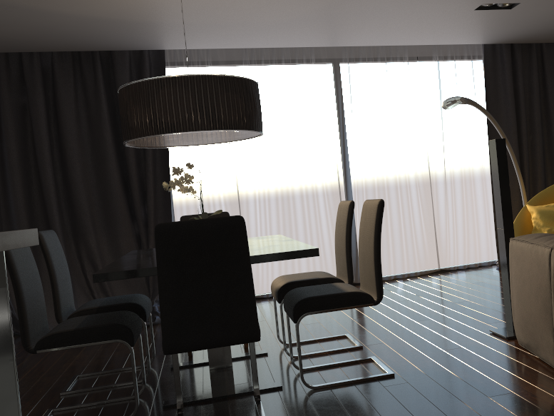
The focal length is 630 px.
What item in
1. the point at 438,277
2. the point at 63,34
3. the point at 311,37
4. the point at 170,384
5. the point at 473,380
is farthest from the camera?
the point at 438,277

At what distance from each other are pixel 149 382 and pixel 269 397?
0.93 meters

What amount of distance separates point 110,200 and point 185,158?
33.2 inches

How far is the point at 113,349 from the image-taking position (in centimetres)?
498

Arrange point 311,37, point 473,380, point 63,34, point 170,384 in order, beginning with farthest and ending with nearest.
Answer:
point 311,37 > point 63,34 > point 170,384 > point 473,380

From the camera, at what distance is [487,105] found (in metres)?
6.78

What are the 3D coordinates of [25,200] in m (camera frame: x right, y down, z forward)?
(-2.22, -0.07, 5.92)

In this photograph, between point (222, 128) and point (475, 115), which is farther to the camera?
point (475, 115)

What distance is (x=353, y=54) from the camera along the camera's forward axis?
269 inches

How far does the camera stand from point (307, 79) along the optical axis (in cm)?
671

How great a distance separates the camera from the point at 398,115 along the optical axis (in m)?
6.92

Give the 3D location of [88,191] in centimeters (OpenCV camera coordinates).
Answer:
(-174, -15, 611)

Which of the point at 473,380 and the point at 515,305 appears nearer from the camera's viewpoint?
the point at 473,380

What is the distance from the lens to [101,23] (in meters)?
5.04

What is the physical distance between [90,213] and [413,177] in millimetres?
3377

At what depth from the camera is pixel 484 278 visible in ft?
20.6

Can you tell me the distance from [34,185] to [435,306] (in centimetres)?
375

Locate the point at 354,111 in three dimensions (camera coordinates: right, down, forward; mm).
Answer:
(849, -1062, 6858)

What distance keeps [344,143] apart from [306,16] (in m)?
1.96

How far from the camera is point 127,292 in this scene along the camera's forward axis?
6196 millimetres

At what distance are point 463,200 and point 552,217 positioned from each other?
178 centimetres

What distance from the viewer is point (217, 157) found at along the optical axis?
6534 millimetres

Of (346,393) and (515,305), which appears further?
(515,305)
